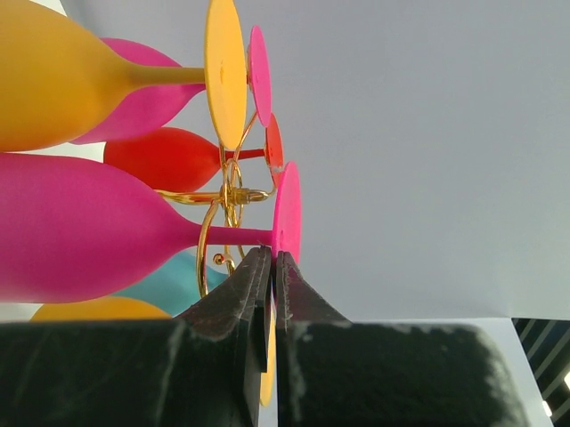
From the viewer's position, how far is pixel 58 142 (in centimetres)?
18.5

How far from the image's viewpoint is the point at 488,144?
2.213ft

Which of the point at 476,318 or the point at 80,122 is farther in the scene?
the point at 476,318

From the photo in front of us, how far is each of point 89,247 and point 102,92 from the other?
8.1 centimetres

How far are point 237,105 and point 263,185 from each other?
588mm

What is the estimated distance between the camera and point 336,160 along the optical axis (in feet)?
2.389

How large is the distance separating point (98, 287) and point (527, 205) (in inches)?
33.80

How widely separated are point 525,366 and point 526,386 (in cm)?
5.1

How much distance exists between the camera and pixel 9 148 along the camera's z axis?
17.6 centimetres

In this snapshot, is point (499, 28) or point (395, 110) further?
point (395, 110)

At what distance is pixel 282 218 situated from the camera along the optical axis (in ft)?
0.519

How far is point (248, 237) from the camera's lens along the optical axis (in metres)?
0.153

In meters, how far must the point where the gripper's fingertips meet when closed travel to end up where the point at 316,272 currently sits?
0.824

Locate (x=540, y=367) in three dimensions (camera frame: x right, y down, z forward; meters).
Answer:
(2.046, 1.230, 2.806)

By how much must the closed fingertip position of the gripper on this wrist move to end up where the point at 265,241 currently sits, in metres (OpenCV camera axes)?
(-0.005, -0.006, 0.001)

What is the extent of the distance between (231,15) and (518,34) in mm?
575

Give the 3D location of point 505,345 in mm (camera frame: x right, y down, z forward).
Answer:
(608, 362, 968)

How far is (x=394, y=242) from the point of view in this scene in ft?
2.836

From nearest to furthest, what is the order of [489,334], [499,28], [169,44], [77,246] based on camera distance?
[77,246] → [499,28] → [169,44] → [489,334]

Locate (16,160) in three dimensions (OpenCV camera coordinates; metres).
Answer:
(-0.124, -0.026, 0.157)

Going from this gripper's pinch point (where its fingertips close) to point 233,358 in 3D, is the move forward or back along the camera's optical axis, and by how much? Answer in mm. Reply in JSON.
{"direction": "back", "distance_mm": 104}

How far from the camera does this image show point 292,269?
116mm

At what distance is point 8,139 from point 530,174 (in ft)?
2.741

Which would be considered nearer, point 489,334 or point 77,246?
point 77,246

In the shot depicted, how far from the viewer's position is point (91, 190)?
0.157 meters

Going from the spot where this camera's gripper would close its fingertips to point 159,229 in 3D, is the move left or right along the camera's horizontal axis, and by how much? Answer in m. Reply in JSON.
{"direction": "left", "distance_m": 0.055}

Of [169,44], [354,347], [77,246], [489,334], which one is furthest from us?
[489,334]
